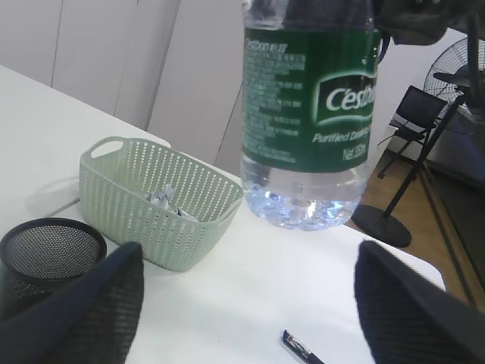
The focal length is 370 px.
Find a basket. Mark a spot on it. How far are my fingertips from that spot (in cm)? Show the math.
Where the fingertips would meet: pixel (250, 268), depth ≈ 12.0 cm
Basket: pixel (184, 248), depth ≈ 48.1 cm
Forward = object depth - fingertip depth = 48.1 - 12.0 = 36.1 cm
Right of the fingertips ≈ -7.8 cm
Down from the fingertips ≈ 6.8 cm
Distance = sqrt(forward^2 + right^2 + down^2) = sqrt(36.1^2 + (-7.8)^2 + 6.8^2) = 37.6 cm
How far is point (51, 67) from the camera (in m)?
1.185
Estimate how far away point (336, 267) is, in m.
0.650
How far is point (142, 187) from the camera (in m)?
0.628
